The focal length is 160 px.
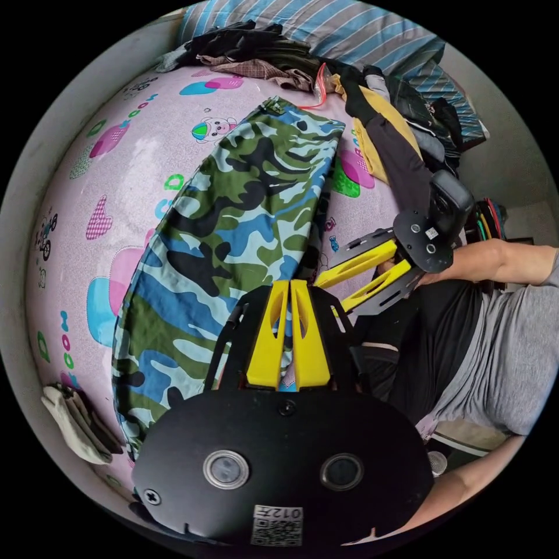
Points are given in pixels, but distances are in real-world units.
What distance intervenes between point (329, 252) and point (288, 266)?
0.409ft

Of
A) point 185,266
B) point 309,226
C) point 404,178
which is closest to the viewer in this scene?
point 185,266

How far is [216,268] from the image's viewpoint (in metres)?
0.277

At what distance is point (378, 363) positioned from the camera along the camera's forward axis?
27.5 cm

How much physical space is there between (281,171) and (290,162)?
0.042 m

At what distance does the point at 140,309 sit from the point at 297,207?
0.357 m

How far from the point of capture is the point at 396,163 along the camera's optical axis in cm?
35.9

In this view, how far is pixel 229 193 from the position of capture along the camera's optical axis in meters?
0.288

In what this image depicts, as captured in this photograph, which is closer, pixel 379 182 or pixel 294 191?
pixel 294 191

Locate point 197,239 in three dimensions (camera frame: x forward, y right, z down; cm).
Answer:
(26.5, -14.9, -8.1)

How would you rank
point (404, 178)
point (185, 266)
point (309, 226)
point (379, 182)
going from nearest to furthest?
point (185, 266) → point (309, 226) → point (404, 178) → point (379, 182)

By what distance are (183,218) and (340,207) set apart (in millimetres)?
358

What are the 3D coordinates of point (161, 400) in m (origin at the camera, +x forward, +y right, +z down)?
(0.225, -0.242, 0.236)

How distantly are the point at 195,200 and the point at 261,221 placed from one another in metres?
0.134

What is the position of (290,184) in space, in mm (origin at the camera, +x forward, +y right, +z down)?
(323, 20, -219)

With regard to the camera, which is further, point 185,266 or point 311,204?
point 311,204

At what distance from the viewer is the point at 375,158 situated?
1.331 feet

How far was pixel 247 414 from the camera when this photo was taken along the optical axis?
0.044 m

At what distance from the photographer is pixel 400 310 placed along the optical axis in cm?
32.8

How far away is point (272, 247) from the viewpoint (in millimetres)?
303

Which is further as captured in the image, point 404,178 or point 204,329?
point 404,178

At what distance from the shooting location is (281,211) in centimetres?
31.3

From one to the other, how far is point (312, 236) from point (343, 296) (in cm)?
15.1
